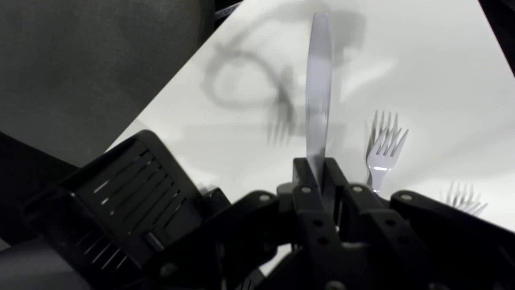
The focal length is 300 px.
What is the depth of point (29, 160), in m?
0.902
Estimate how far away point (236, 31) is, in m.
0.246
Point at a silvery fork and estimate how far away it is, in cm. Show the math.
Location: (385, 148)
Edge pixels: (369, 150), (398, 156)
Span in the image = √((398 − 369)² + (156 − 150)²) = 30 px
Real span ≈ 2.6 cm
Distance from the camera = focal length × real span ÷ span in the image = 300 × 2.6 ÷ 30 = 26.0 cm
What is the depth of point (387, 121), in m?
0.253
